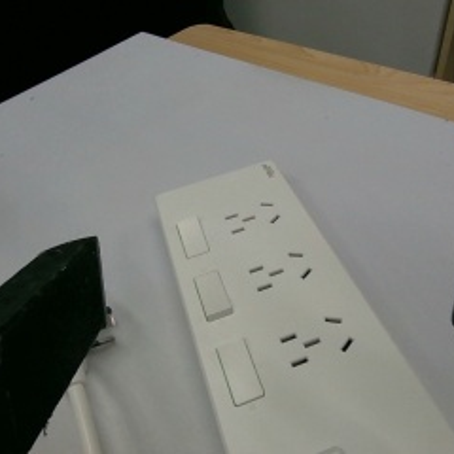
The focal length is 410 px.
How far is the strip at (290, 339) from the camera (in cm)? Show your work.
Real span ~ 8.6 cm
Opposite edges: (210, 393), (361, 292)
Apparent span = sqrt((361 - 210)**2 + (393 - 292)**2) = 182 px
Depth = focal length * real span / apparent span = 410 * 8.6 / 182 = 19.4 cm
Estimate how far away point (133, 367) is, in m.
0.217
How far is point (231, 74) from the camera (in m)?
0.433
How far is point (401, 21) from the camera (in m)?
1.292
